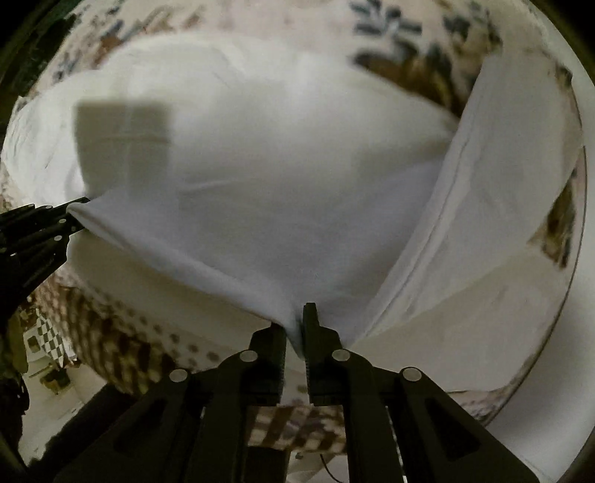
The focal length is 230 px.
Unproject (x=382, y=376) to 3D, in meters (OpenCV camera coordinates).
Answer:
(0.027, 0.038, 0.059)

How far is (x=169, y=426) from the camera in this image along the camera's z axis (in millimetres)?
38

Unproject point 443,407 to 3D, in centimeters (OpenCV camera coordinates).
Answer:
(3.9, 4.2, 4.0)

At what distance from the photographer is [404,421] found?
0.044 metres

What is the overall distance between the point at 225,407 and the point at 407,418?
4.7cm

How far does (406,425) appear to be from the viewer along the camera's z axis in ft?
0.138

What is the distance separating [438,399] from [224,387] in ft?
0.192

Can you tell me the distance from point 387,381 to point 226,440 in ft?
0.157

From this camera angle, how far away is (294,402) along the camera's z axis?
11.8cm

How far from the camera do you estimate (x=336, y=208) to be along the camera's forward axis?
8.8 centimetres

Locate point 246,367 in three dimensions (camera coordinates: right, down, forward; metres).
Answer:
(-0.014, 0.034, 0.060)

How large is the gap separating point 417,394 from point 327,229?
0.223 ft

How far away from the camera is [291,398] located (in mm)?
118

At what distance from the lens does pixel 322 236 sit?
91mm

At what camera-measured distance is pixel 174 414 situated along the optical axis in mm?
41

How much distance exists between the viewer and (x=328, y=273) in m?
0.093

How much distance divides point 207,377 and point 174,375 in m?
0.011

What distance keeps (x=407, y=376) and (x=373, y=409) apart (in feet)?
0.063
